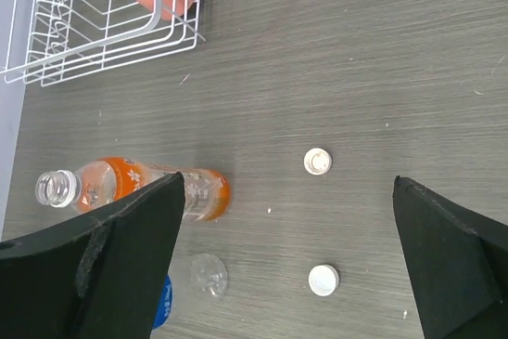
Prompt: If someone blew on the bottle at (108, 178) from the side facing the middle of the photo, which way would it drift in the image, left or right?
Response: left

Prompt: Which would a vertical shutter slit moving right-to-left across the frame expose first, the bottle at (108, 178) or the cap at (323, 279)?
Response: the cap

